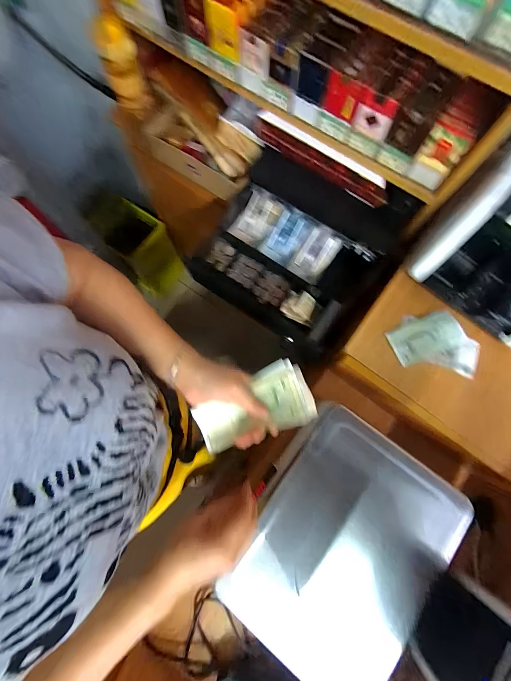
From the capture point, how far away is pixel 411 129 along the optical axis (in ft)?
1.423

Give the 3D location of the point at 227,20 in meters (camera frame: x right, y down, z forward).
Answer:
(-0.045, -0.527, 0.464)

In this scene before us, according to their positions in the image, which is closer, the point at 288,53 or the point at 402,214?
the point at 288,53

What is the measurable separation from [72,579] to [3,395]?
15.4cm

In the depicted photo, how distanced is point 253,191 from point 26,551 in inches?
25.39

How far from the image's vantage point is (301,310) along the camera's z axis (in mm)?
564

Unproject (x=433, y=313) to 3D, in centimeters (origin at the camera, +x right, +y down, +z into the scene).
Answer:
(33.0, -5.0, 52.2)

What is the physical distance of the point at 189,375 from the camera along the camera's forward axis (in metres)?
0.354

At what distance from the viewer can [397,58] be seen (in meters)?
0.429

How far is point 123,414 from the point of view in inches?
10.22

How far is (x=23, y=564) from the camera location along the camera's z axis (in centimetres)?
19.1

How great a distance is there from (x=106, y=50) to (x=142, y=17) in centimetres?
10.5

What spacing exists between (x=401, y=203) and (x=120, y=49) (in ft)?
2.170

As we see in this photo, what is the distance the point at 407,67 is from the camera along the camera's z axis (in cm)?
43.0

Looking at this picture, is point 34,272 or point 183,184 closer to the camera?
point 34,272

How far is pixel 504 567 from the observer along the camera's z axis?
1.568 ft

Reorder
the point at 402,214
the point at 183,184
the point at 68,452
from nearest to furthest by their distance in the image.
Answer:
the point at 68,452 → the point at 402,214 → the point at 183,184

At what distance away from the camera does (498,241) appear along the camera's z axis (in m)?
0.468

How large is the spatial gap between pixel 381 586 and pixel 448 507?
0.517 feet

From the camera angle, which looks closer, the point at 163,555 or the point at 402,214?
the point at 163,555

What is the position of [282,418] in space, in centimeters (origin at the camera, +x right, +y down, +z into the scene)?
(3.5, 10.0, 36.2)

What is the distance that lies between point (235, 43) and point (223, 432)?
649mm

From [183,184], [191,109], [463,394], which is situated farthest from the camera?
[183,184]
